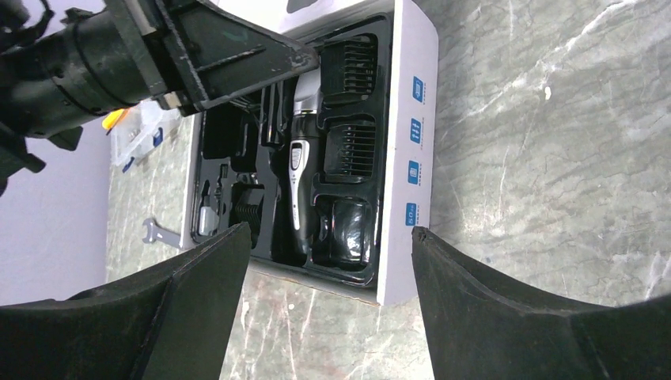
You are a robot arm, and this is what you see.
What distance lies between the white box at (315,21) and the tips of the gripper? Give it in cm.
~20.1 centimetres

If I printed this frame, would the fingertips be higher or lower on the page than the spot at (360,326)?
higher

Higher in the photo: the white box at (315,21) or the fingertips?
the white box at (315,21)

